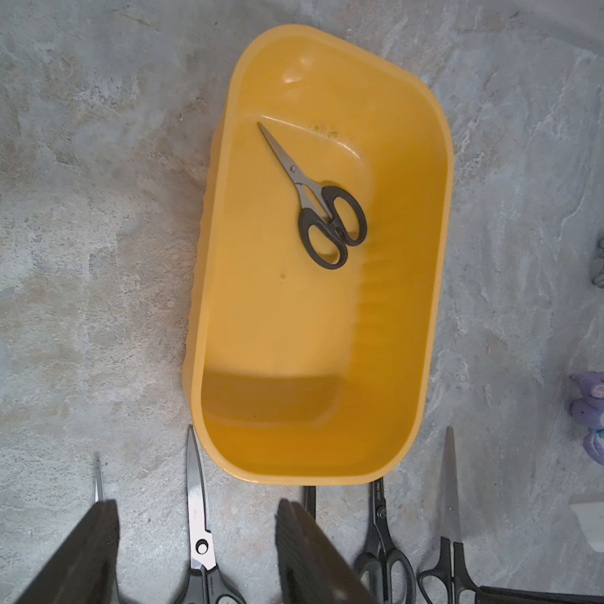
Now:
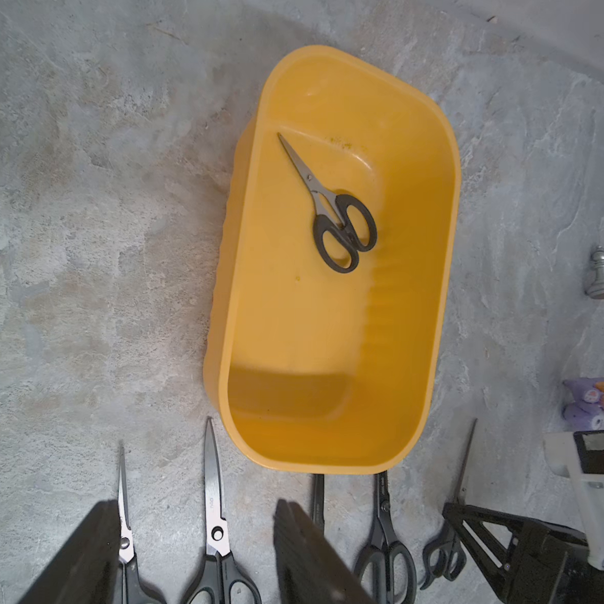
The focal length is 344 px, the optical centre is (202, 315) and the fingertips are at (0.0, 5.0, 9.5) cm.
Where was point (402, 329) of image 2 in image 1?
[394, 328]
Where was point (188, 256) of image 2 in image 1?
[164, 256]
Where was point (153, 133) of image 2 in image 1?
[122, 126]
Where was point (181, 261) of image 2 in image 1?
[156, 262]
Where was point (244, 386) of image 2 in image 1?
[225, 391]
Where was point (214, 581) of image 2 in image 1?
[199, 596]
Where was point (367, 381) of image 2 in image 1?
[358, 383]
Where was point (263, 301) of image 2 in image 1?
[245, 301]
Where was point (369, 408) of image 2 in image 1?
[360, 411]
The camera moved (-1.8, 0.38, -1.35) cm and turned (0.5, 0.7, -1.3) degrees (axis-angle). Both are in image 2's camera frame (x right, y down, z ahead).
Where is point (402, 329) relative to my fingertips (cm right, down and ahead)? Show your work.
Match in image 1: (394, 328)
Lens distortion: small
With the camera's turn undone = (394, 328) rotated by (-0.5, -0.7, 1.3) degrees = (388, 335)
Disparity in x = 388 − 402 = -14 px
Pixels from centre = 388 − 202 = 186 px
Depth = (focal length × move right − pixels from centre × move ahead) / disparity = (344 × (-1.8) − 186 × (-1.35)) / (-14) = (-619.2 − (-251.1)) / (-14) = -368.1 / (-14) = 26.3 cm
Right of the camera = (x − centre x) × depth / focal length = (402 − 202) × 26.3 / 344 = 15.3 cm
Down from the camera = (y − centre y) × depth / focal length = (329 − 315) × 26.3 / 344 = 1.1 cm
From the fingertips = (right, down, depth) − fingertips = (15.3, 1.1, 26.3) − (0.0, 5.0, 9.5) = (15.3, -3.9, 16.8) cm
Between the fingers? no
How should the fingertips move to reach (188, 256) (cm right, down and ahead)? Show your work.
Match in image 1: (164, 256)
Lens distortion: small
With the camera's turn undone = (164, 256) rotated by (-0.5, -0.7, 1.3) degrees = (161, 258)
Disparity in x = 161 − 188 = -27 px
Pixels from centre = 161 − 202 = -41 px
Depth = (focal length × move right − pixels from centre × move ahead) / disparity = (344 × (-1.8) − (-41) × (-1.35)) / (-27) = (-619.2 − 55.35) / (-27) = -674.55 / (-27) = 25.0 cm
Right of the camera ≈ -1.0 cm
Down from the camera ≈ -4.0 cm
From the fingertips = (right, down, depth) − fingertips = (-1.0, -4.0, 25.0) − (0.0, 5.0, 9.5) = (-1.0, -9.0, 15.5) cm
Between the fingers? no
